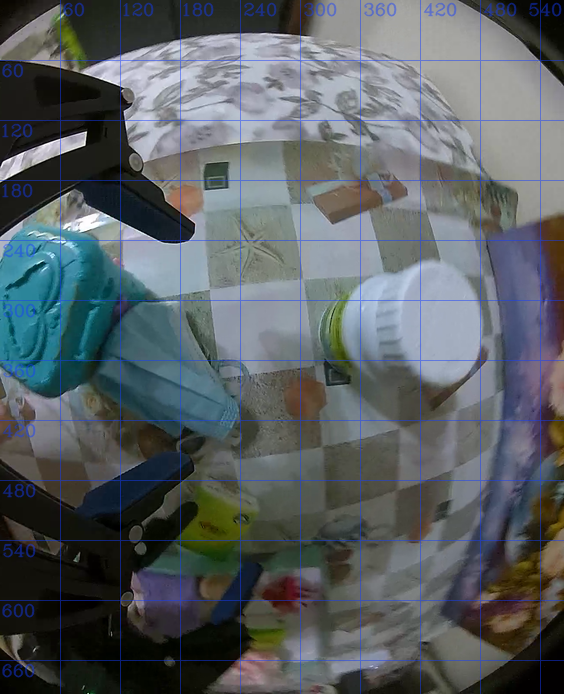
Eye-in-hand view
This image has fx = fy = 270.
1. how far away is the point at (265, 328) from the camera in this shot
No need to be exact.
7 inches.
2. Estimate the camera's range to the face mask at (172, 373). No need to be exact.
5 inches.
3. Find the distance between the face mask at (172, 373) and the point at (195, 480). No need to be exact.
4 inches.
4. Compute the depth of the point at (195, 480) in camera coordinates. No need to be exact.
7 inches.
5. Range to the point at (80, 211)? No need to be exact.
7 inches.
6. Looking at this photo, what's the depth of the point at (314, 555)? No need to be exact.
7 inches.
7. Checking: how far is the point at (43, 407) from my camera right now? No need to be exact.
7 inches.
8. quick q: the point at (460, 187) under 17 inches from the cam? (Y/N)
Y.
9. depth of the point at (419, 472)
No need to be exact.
8 inches.
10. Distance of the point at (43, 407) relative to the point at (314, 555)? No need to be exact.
11 inches.
